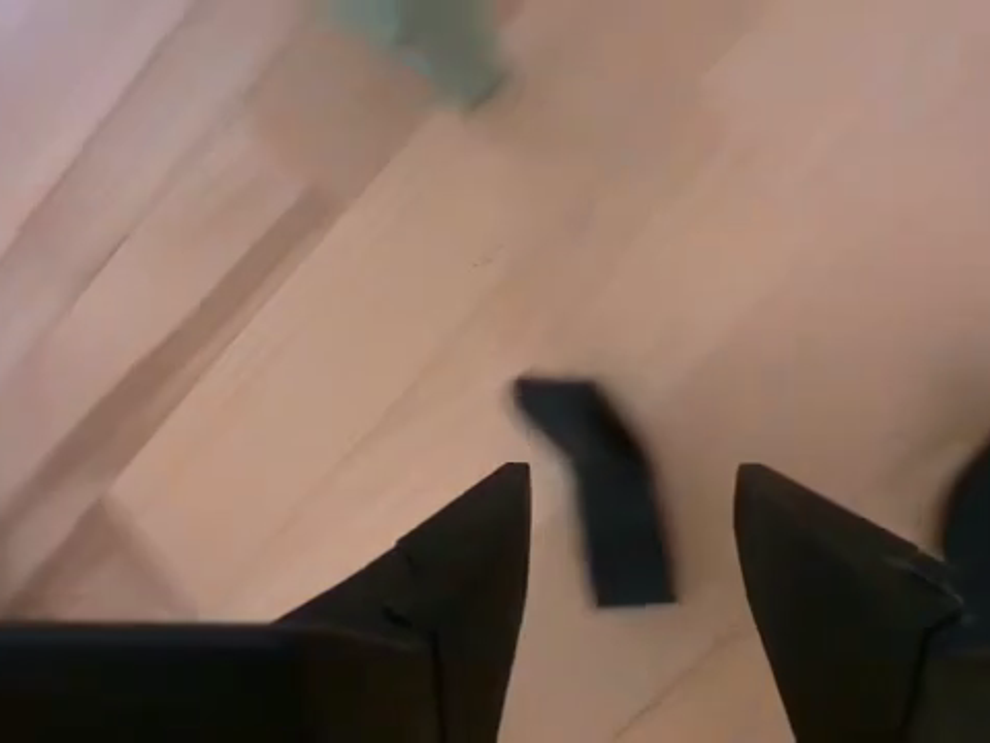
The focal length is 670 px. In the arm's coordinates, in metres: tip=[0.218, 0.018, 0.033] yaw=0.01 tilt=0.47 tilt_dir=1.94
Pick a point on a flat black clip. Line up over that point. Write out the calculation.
Flat black clip: at (601, 496)
Where the gripper would land: (649, 478)
Error right in the picture ≈ -0.011 m
Error up in the picture ≈ -0.005 m
Picture right, in the arm's axes = (cos(yaw), sin(yaw)) = (cos(0.01), sin(0.01)) = (1.000, 0.010)
Picture up, in the arm's axes = (-sin(yaw), cos(yaw)) = (-0.010, 1.000)
Move = error right * picture right + error up * picture up = -0.011 * (1.000, 0.010) + (-0.005) * (-0.010, 1.000) = (-0.011, -0.005) m
Target = tip + move = (0.218, 0.018) + (-0.011, -0.005) = (0.207, 0.013) m
Distance to move = sqrt((-0.011)^2 + (-0.005)^2) = 0.012 m
Lined up already (within 0.02 m)? 0.012 < 0.02, so yes
